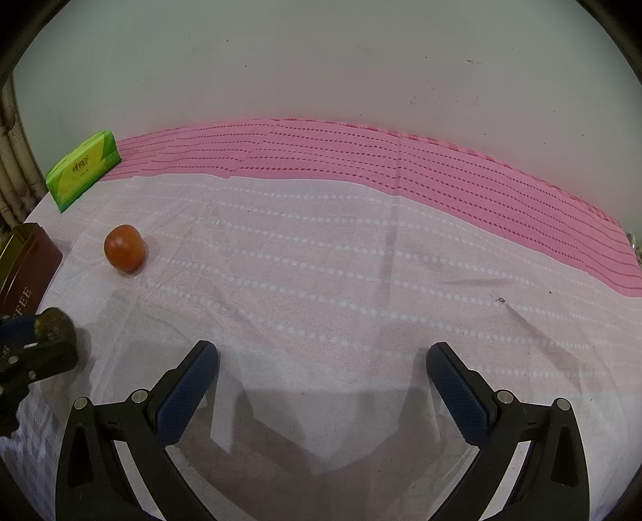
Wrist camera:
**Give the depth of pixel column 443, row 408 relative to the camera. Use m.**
0.092

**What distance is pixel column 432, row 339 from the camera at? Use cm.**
11.4

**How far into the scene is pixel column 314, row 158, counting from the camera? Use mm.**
217

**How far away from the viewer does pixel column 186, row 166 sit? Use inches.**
8.8

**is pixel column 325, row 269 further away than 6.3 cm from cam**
yes

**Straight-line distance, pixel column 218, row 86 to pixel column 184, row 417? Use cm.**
37.9

